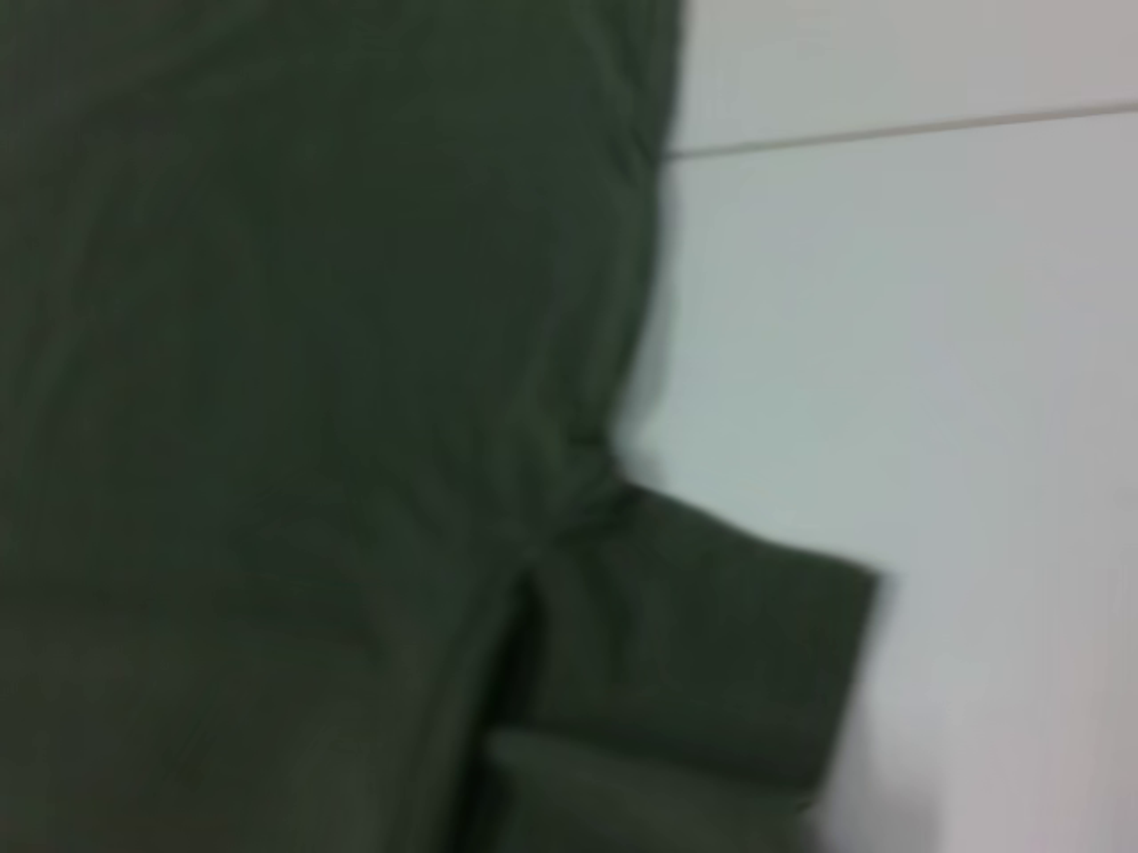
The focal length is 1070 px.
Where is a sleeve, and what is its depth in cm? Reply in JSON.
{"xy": [712, 649], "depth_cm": 30.9}
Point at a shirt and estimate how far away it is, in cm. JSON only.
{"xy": [304, 356], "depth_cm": 41.9}
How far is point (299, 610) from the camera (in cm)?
35.9
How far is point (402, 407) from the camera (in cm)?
39.0
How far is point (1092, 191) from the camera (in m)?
0.344
